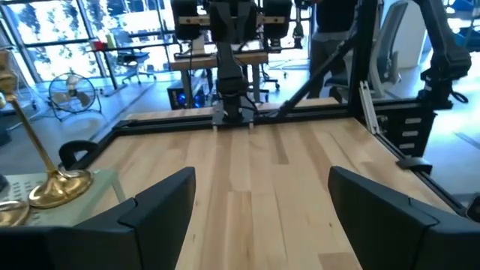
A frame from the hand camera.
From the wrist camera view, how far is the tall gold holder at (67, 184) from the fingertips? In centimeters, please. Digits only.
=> 29.2
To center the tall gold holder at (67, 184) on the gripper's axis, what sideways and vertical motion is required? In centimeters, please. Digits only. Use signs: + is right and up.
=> [-22.3, -9.9]
